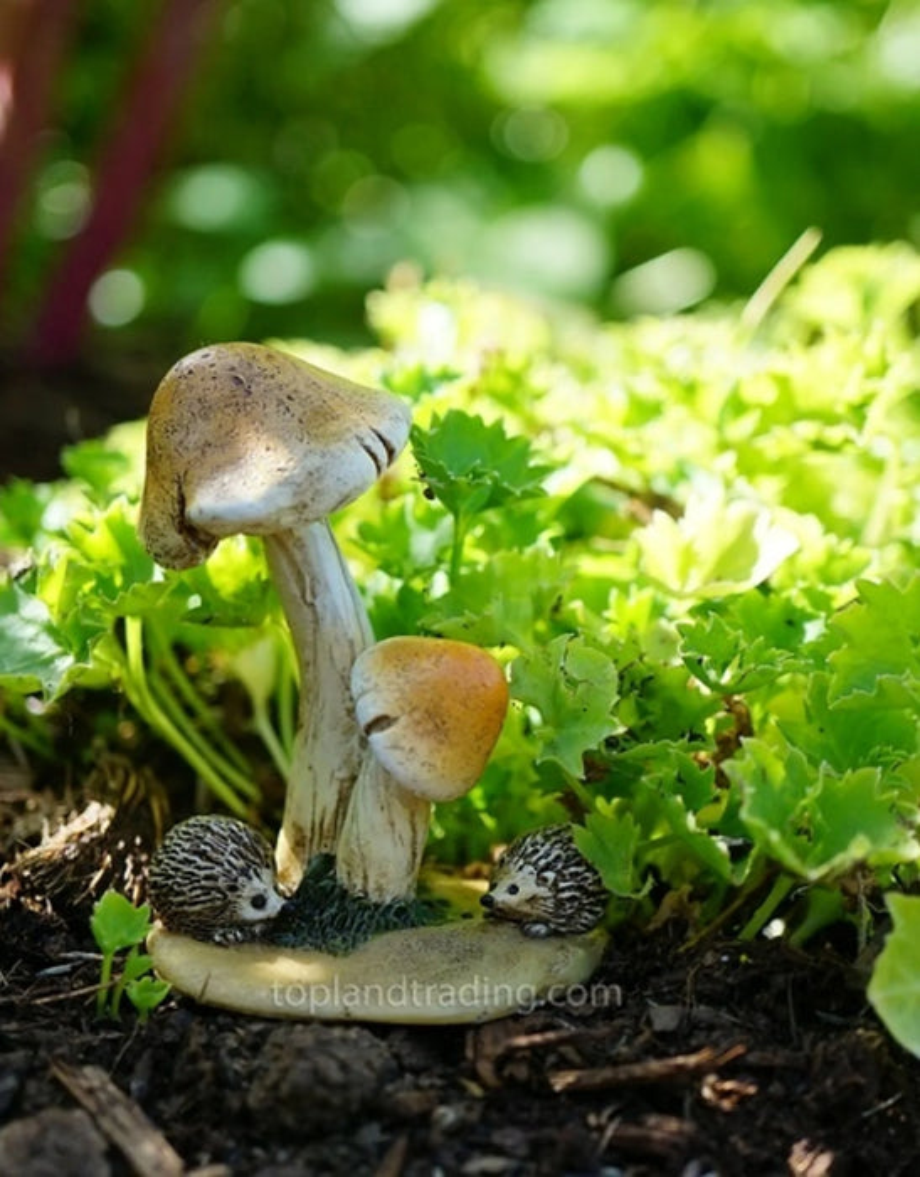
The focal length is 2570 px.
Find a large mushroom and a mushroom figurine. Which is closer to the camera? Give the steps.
Large mushroom: pixel (276, 495), depth ≈ 50.7 cm
Mushroom figurine: pixel (347, 707), depth ≈ 56.2 cm
Comparison: 50.7 < 56.2
Closer to the camera: large mushroom
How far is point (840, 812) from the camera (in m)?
0.511
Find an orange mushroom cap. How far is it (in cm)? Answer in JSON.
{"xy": [429, 712], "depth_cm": 52.8}
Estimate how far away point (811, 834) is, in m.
0.516
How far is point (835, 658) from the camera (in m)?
0.543
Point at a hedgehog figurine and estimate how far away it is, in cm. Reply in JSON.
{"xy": [214, 880], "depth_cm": 54.6}
